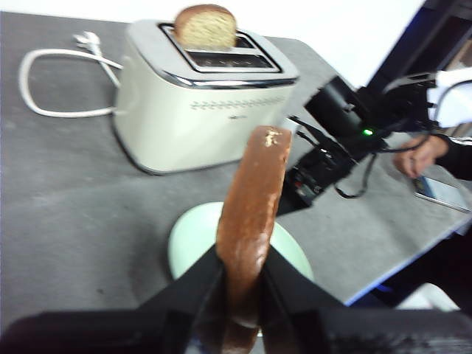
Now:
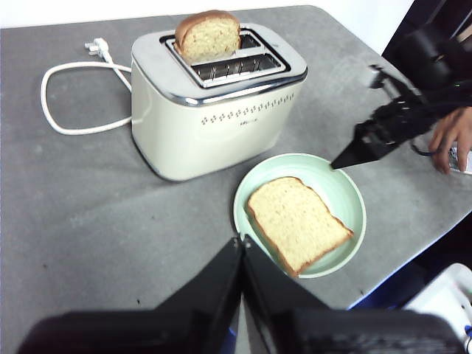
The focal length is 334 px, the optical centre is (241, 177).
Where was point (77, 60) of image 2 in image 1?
[65, 48]
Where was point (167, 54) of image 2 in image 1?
[163, 36]
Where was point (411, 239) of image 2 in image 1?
[389, 258]
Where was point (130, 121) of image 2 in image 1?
[112, 111]
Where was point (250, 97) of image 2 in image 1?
[243, 90]
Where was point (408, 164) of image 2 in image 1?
[386, 188]
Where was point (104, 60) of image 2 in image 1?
[92, 53]
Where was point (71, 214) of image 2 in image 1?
[35, 193]
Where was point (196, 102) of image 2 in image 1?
[190, 83]
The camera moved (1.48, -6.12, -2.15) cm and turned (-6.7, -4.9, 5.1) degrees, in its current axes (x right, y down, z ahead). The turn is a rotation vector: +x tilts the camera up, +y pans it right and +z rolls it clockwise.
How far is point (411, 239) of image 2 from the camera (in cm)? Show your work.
Match in image 1: (389, 258)
Lens distortion: small
With the camera's turn undone = (389, 258) rotated by (6.7, 4.9, -5.1) degrees = (426, 205)
Shift in y = 205 - 239 = -34 px
Pixels from centre = 205 - 177 = 28 px
Depth = (focal length * move down - pixels from centre * move ahead) / shift = (334 * (-6.12) - 28 * (-2.15)) / (-34) = (-2044.08 - (-60.2)) / (-34) = -1983.88 / (-34) = 58.3 cm
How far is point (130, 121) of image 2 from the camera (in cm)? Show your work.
Match in image 1: (112, 111)
Lens distortion: small
With the camera's turn undone = (112, 111) rotated by (6.7, 4.9, -5.1) degrees = (134, 83)
Shift in y = 83 - 121 = -38 px
Pixels from centre = 83 - 177 = -94 px
Depth = (focal length * move down - pixels from centre * move ahead) / shift = (334 * (-6.12) - (-94) * (-2.15)) / (-38) = (-2044.08 - 202.1) / (-38) = -2246.18 / (-38) = 59.1 cm
